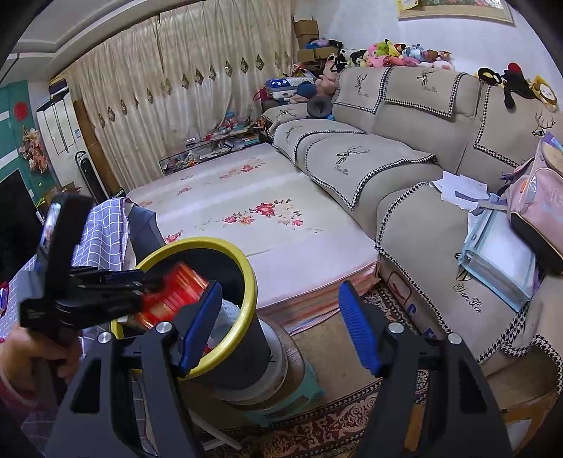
Need depth of point (174, 149) from the camera.
about 8.0 ft

Depth-wise, the floral mattress @ (253, 200) or the bin @ (246, 281): which comes first?
the bin

Is point (264, 87) more in the foreground than point (169, 222)? (Y/N)
N

Taking point (347, 143) as the reference, how far behind it is point (206, 80) in depth?
about 3.2 ft

How far back from the lens is point (163, 333)?
about 0.2 ft

3 ft: is point (240, 130) farther than that from the camera? (Y/N)
Y

